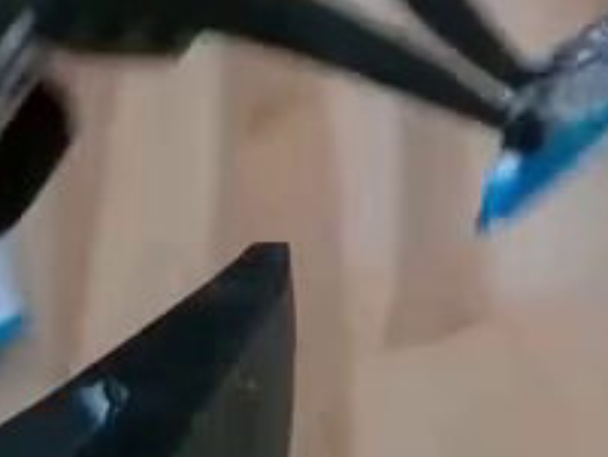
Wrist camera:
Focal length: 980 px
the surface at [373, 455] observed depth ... 25.0 centimetres.
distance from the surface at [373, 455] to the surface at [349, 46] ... 12.4 centimetres.
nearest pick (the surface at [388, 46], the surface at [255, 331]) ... The surface at [255, 331].
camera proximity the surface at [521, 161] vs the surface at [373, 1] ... The surface at [521, 161].
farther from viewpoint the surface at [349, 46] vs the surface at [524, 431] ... The surface at [524, 431].
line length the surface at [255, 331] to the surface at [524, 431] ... 16.6 centimetres.
